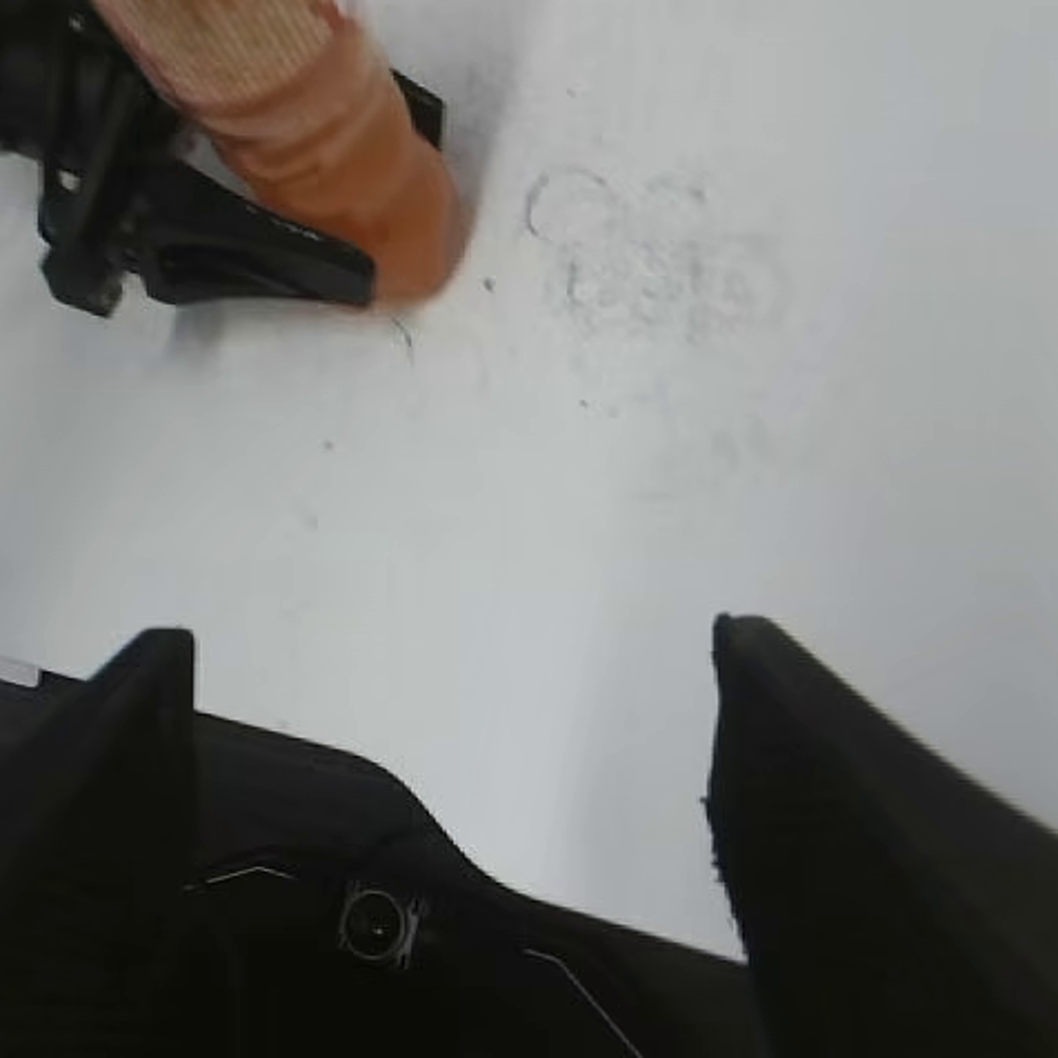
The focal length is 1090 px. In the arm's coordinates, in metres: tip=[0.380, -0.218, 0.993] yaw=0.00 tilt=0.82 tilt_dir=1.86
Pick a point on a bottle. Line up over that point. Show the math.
Bottle: at (278, 74)
Where the gripper would land: (655, 810)
Offset right in the picture ≈ -0.068 m
Offset up in the picture ≈ 0.169 m
Picture right, in the arm's axes = (cos(yaw), sin(yaw)) = (cos(0.00), sin(0.00)) = (1.000, 0.000)
Picture up, in the arm's axes = (-sin(yaw), cos(yaw)) = (0.000, 1.000)
Move = offset right × picture right + offset up × picture up = -0.068 × (1.000, 0.000) + 0.169 × (0.000, 1.000) = (-0.068, 0.169) m
Goal = tip + move = (0.380, -0.218) + (-0.068, 0.169) = (0.312, -0.049) m
Distance to move = √((-0.068)² + 0.169²) = 0.182 m
Already lined up (within 0.02 m)? 0.182 ≥ 0.02, so no
